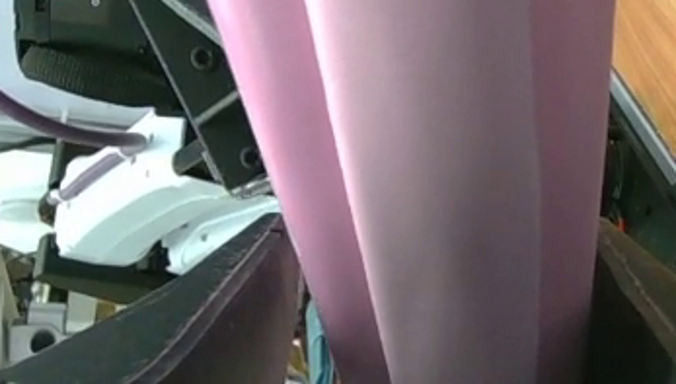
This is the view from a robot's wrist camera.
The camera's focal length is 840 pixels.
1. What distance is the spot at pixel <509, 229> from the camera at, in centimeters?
The camera is 8.8 cm from the spot at pixel <509, 229>.
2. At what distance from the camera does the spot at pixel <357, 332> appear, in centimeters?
Depth: 11.1 cm.
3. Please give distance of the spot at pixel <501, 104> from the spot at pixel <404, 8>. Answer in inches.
It's about 0.6 in.
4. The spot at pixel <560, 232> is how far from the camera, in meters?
Depth: 0.094 m.
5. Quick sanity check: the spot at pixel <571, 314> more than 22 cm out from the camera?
no
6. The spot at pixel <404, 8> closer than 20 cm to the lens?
yes
